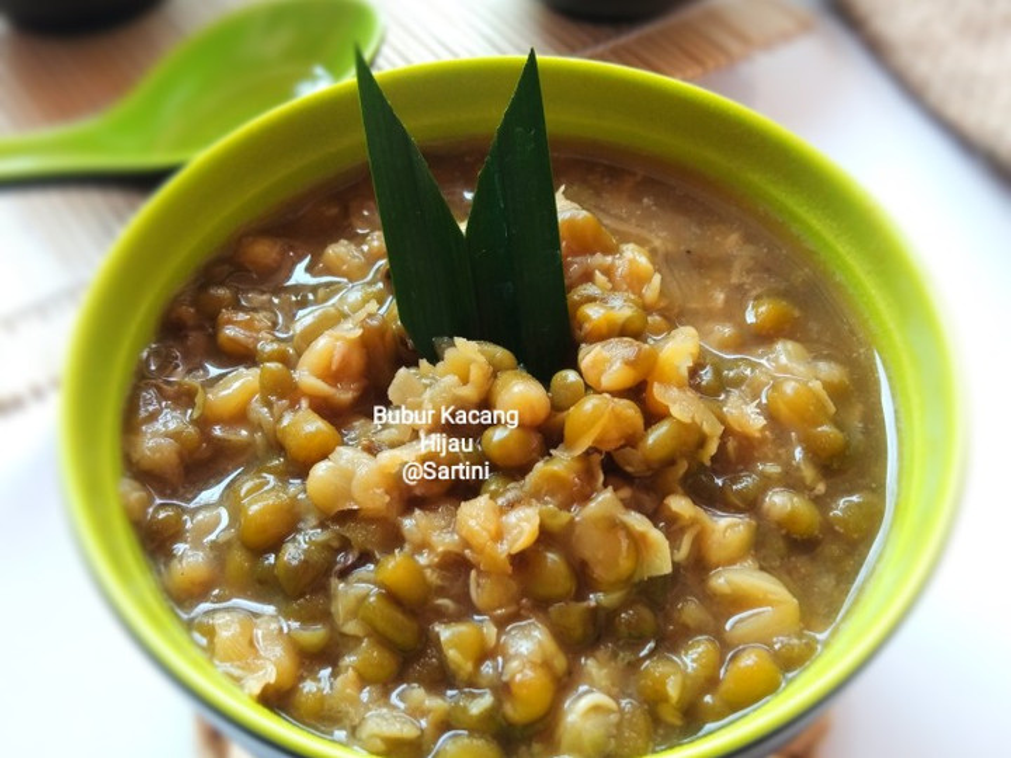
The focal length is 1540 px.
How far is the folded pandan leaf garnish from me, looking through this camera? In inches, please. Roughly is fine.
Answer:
about 8 inches
